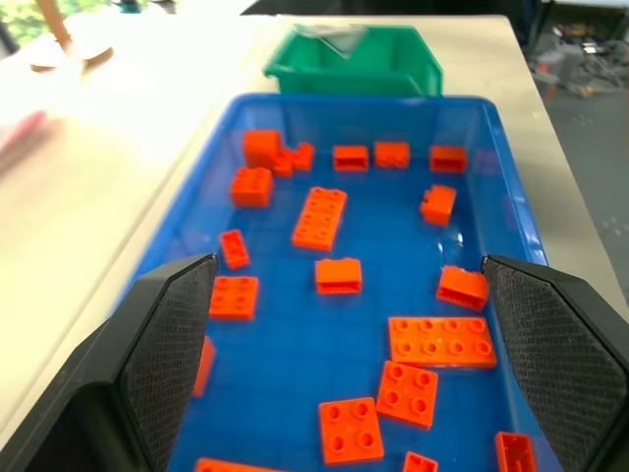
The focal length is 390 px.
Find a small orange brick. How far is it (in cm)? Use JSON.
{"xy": [234, 294], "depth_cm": 26.8}
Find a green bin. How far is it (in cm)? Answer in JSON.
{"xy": [391, 61], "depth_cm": 45.0}
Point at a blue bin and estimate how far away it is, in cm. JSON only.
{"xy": [311, 349], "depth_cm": 24.6}
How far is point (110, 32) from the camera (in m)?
0.69
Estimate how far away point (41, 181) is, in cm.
40.2
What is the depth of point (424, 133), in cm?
35.7
